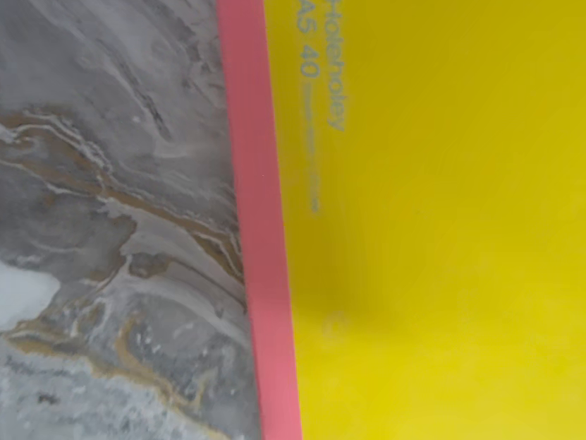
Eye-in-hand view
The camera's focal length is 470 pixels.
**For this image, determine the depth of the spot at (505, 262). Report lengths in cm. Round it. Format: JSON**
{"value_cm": 12}

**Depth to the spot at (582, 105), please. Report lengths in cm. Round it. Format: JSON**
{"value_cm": 12}

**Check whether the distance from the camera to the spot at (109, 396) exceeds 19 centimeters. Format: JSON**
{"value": false}

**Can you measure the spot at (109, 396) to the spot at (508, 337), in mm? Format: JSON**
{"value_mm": 109}

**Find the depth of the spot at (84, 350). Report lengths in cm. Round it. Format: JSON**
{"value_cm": 13}

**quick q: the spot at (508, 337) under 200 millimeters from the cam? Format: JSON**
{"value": true}

